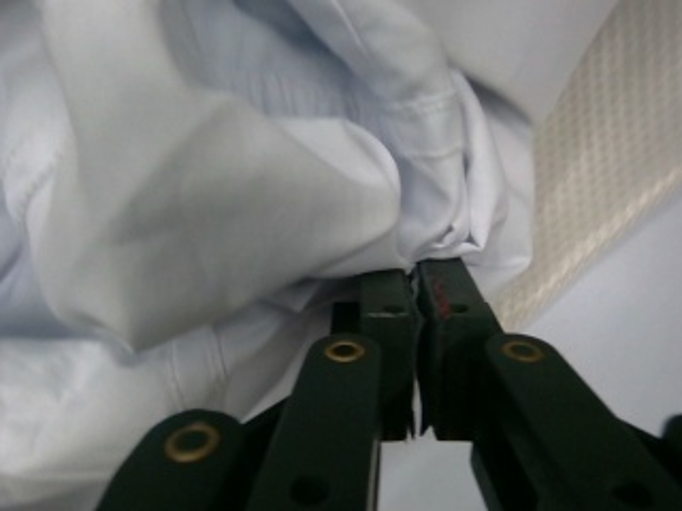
Point (442, 147) lies at roughly 0.09 m from the camera.
From the look of it, point (587, 326) is 0.14 m from the camera.
Between point (435, 350) and point (642, 254), the nearer to the camera turns out to be point (435, 350).
Checking point (457, 477) against point (378, 203), the farther from the camera turns out to be point (457, 477).
The estimated depth of point (482, 322) from the camera is 0.08 m.
Point (642, 254) and point (587, 326) are 0.03 m apart.
In the real scene, point (482, 322) and point (435, 350) are separated by 0.01 m, point to point.
